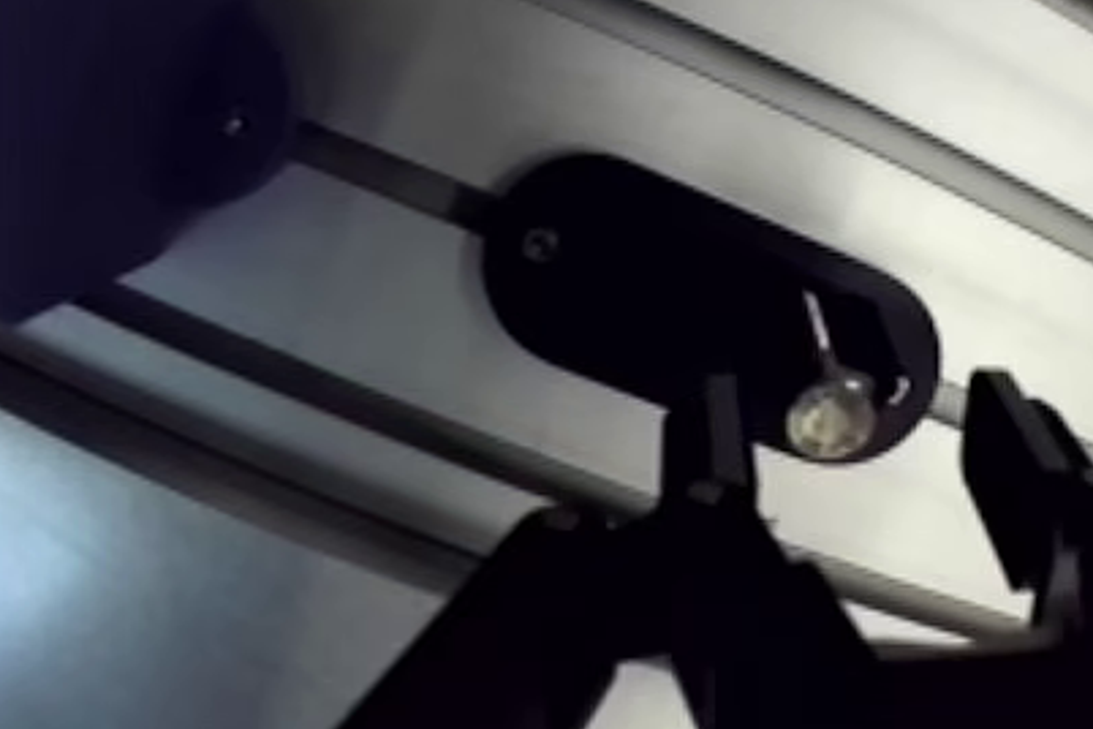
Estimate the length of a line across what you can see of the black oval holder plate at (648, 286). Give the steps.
Actual size ≈ 10.2 cm
Edges: (491, 223), (930, 399)
Apparent size = √((930 − 491)² + (399 − 223)²) = 473 px
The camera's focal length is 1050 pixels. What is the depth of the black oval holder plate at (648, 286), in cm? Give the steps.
Distance from the camera = focal length × actual size / apparent size = 1050 × 10.2 / 473 = 22.6 cm
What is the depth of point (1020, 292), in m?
0.237
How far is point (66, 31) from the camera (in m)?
0.136
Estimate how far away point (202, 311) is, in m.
0.215
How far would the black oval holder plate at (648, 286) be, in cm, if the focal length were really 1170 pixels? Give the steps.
Distance from the camera = focal length × actual size / apparent size = 1170 × 10.2 / 473 = 25.2 cm
